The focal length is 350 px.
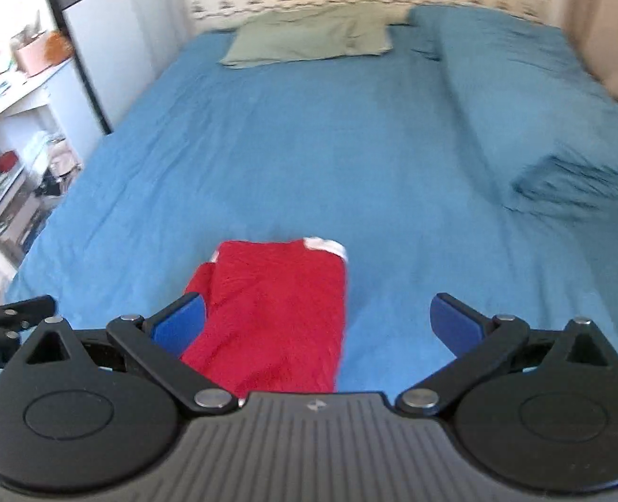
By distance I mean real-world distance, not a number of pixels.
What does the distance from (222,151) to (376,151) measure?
0.391m

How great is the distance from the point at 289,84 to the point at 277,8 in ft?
2.185

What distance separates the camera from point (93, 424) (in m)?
0.048

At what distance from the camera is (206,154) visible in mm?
874

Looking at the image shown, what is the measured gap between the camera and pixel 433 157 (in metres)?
0.775

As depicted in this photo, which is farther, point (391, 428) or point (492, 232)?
point (492, 232)

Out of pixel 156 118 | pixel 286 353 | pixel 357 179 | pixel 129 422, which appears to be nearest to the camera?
pixel 129 422

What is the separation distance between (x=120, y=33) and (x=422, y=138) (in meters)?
1.444

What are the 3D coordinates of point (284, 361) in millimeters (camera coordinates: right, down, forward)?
(-36, 160, 492)

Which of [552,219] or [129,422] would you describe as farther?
[552,219]

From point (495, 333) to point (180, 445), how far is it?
0.252 feet

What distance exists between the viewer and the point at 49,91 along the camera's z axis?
92.0 centimetres

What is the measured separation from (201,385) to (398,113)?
3.207 feet

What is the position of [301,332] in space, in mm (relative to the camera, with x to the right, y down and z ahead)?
(-12, 121, 519)

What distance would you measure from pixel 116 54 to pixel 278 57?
0.787 m

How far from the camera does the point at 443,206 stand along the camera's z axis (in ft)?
2.208

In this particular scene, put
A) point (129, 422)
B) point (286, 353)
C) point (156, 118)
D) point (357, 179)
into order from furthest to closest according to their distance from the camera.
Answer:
1. point (156, 118)
2. point (357, 179)
3. point (286, 353)
4. point (129, 422)

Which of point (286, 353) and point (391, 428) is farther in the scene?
point (286, 353)

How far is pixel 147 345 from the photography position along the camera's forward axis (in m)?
0.078

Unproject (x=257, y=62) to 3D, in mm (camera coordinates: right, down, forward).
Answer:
(-206, -730, 1229)

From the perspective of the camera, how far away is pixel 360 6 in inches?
51.42

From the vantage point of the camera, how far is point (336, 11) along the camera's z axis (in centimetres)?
128.6

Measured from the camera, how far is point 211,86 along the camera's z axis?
1141 millimetres
